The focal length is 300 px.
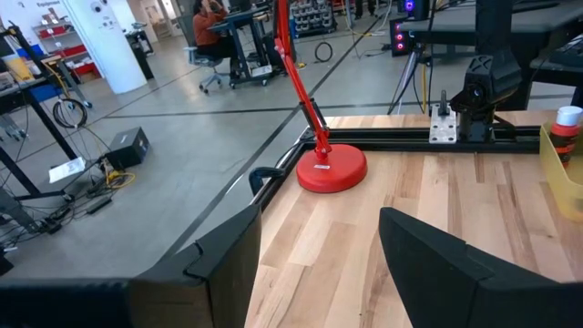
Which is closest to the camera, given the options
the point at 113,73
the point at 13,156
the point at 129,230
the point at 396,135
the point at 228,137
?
the point at 396,135

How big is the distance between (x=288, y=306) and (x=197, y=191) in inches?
79.37

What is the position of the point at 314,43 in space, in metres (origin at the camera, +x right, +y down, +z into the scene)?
(0.376, -2.250, 5.362)

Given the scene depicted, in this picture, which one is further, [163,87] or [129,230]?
[163,87]

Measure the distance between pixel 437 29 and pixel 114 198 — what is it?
8.530 ft

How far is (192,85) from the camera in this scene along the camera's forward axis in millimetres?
4956

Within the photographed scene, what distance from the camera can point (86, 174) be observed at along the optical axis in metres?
2.935

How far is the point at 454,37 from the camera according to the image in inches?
34.35

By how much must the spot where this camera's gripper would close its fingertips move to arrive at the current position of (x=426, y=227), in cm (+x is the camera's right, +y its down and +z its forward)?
(2.9, -0.1, -2.4)

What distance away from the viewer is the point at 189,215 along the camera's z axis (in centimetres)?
203.0

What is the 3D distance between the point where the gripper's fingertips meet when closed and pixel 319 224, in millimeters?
405

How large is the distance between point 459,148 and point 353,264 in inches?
13.28

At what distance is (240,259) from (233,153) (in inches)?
103.61

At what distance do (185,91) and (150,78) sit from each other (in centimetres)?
165.1

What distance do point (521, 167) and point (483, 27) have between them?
0.246 meters

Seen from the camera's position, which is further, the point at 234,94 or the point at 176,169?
the point at 234,94

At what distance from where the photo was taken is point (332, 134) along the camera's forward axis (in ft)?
2.411

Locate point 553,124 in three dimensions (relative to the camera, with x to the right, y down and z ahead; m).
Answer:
(0.420, -0.069, 0.473)

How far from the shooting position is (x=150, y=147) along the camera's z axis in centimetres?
318.8

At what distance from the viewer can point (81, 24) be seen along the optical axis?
185.71 inches

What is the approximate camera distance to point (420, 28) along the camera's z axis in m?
0.953

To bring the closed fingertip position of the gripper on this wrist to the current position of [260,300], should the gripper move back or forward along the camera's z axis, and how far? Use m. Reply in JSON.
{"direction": "forward", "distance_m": 0.297}

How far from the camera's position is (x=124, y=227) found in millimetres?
2089

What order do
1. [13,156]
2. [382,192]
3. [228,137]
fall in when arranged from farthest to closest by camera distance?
[13,156], [228,137], [382,192]

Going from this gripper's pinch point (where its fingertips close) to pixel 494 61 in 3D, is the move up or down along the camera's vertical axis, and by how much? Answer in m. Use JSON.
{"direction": "up", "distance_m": 0.189}

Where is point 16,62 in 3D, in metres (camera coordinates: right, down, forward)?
(-2.124, -0.799, 2.241)
